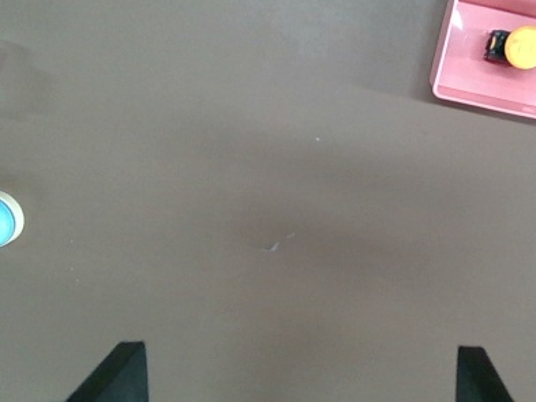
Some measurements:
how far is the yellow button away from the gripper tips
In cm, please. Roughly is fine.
approx. 39 cm
